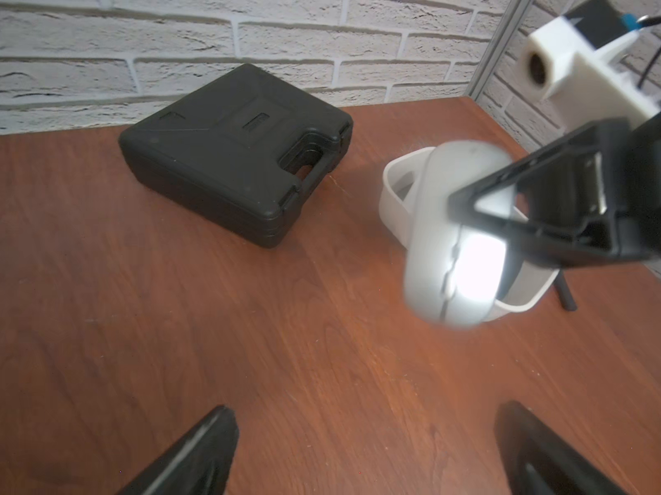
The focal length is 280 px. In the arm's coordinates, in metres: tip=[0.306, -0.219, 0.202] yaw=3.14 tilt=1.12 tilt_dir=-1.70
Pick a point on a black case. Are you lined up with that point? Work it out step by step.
Black case: pixel (219, 152)
Where the gripper would land if it went straight down: (315, 447)
Gap right in the picture ≈ -0.141 m
Gap up in the picture ≈ 0.257 m
Picture right, in the arm's axes = (cos(yaw), sin(yaw)) = (cos(3.14), sin(3.14)) = (-1.000, 0.002)
Picture up, in the arm's axes = (-sin(yaw), cos(yaw)) = (-0.002, -1.000)
Move = gap right × picture right + gap up × picture up = -0.141 × (-1.000, 0.002) + 0.257 × (-0.002, -1.000) = (0.140, -0.257) m
New position = tip + move = (0.306, -0.219) + (0.140, -0.257) = (0.446, -0.476) m
Length of the move = √(0.140² + (-0.257)²) = 0.293 m
Lined up (within 0.02 m)? 0.293 ≥ 0.02, so no
